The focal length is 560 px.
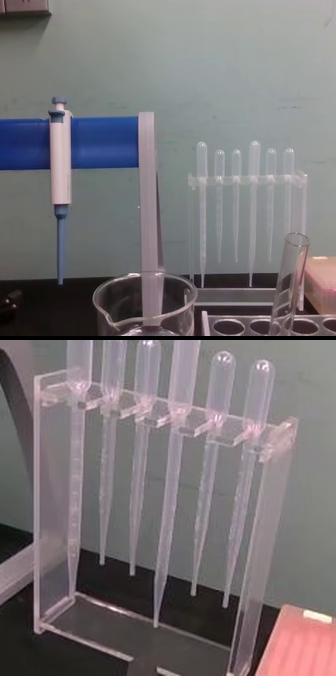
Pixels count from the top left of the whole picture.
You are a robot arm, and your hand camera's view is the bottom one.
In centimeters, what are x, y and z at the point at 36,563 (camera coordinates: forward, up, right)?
(39.3, -3.8, -8.9)

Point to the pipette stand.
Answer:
(161, 509)

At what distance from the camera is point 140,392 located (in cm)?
32.6

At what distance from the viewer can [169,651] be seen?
1.320ft

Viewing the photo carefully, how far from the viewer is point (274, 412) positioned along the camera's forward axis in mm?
693

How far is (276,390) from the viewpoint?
2.231 ft

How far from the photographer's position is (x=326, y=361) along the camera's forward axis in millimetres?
643

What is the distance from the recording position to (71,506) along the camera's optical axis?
0.382 meters

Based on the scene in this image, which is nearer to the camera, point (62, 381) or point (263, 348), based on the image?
point (62, 381)

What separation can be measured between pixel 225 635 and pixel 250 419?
20.4 centimetres

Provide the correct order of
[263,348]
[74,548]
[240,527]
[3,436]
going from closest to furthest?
[240,527], [74,548], [263,348], [3,436]

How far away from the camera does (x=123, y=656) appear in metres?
0.398

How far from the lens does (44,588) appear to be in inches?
16.00

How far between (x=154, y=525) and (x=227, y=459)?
0.160m

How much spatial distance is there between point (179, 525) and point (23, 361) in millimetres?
447

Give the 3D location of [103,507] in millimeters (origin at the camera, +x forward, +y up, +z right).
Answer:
(374, 1, -41)

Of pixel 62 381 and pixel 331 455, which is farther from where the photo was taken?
pixel 331 455

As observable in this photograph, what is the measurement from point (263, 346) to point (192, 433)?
0.400 meters
